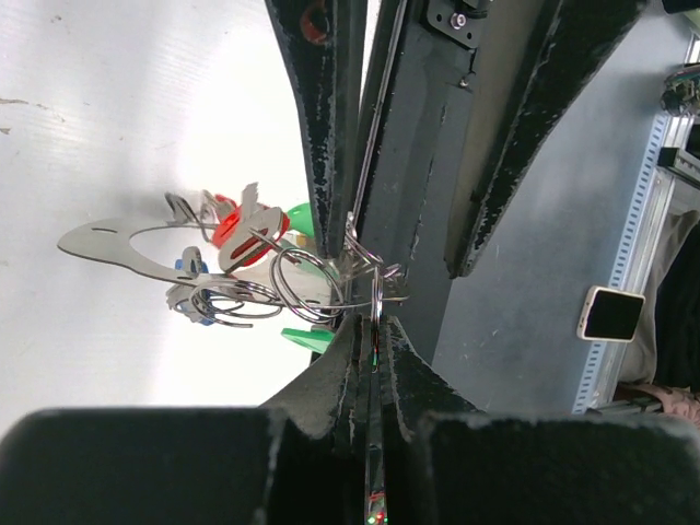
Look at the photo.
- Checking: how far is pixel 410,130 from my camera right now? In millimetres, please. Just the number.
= 437
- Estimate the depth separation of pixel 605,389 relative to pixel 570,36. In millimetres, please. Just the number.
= 682
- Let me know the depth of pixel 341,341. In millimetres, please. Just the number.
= 115
